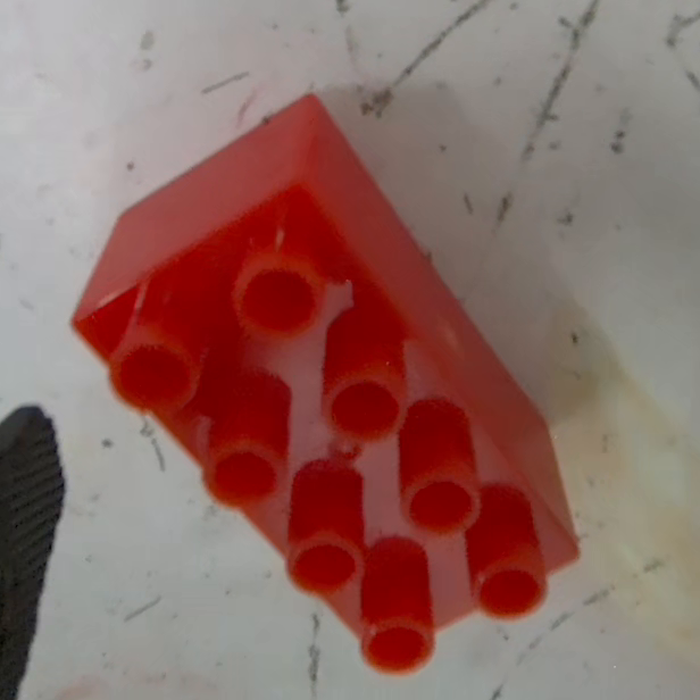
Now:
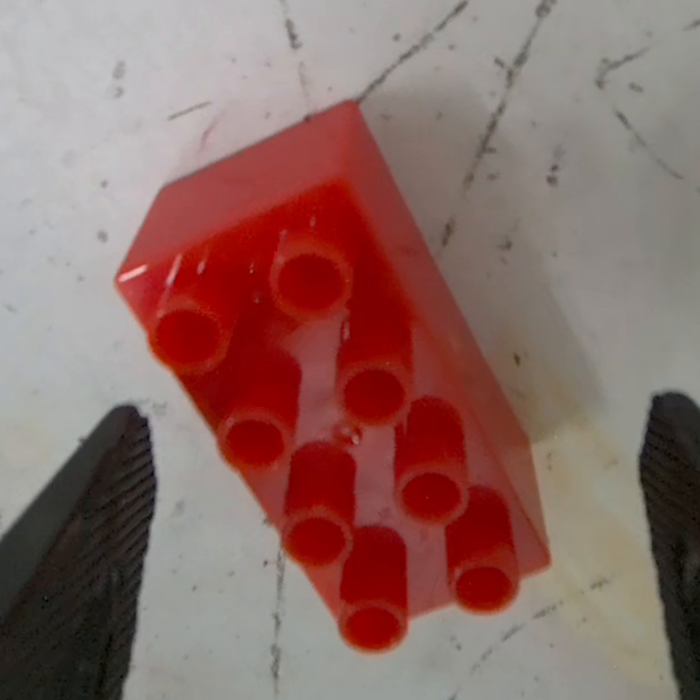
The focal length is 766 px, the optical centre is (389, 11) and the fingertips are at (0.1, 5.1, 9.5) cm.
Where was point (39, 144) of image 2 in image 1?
[58, 125]
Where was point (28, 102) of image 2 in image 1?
[46, 78]
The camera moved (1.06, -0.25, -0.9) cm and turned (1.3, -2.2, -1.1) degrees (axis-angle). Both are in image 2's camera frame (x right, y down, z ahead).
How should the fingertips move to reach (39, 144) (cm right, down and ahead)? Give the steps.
Same point in image 1: (58, 125)
Lens distortion: small
With the camera's turn undone = (58, 125) rotated by (-1.3, 2.2, 1.1) degrees = (89, 135)
Shift in x = 89 − 39 = 50 px
Pixels from centre = 89 − 389 = -300 px
Depth = (focal length × move right − pixels from centre × move ahead) / shift = (766 × 1.06 − (-300) × (-0.9)) / 50 = (811.96 − 270) / 50 = 541.96 / 50 = 10.8 cm
Right of the camera = (x − centre x) × depth / focal length = (39 − 389) × 10.8 / 766 = -4.9 cm
Down from the camera = (y − centre y) × depth / focal length = (144 − 11) × 10.8 / 766 = 1.9 cm
From the fingertips = (right, down, depth) − fingertips = (-4.9, 1.9, 10.8) − (0.1, 5.1, 9.5) = (-5.0, -3.2, 1.3) cm
Between the fingers? no
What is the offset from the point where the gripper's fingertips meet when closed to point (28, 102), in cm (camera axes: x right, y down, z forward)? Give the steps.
Same point in image 1: (46, 78)
Lens distortion: small
With the camera's turn undone = (46, 78) rotated by (-1.3, 2.2, 1.1) degrees = (79, 88)
Shift in x = 79 − 28 = 51 px
Pixels from centre = 79 − 389 = -310 px
Depth = (focal length × move right − pixels from centre × move ahead) / shift = (766 × 1.06 − (-310) × (-0.9)) / 51 = (811.96 − 279) / 51 = 532.96 / 51 = 10.5 cm
Right of the camera = (x − centre x) × depth / focal length = (28 − 389) × 10.5 / 766 = -4.9 cm
Down from the camera = (y − centre y) × depth / focal length = (102 − 11) × 10.5 / 766 = 1.2 cm
From the fingertips = (right, down, depth) − fingertips = (-4.9, 1.2, 10.5) − (0.1, 5.1, 9.5) = (-5.0, -3.9, 1.0) cm
Between the fingers? no
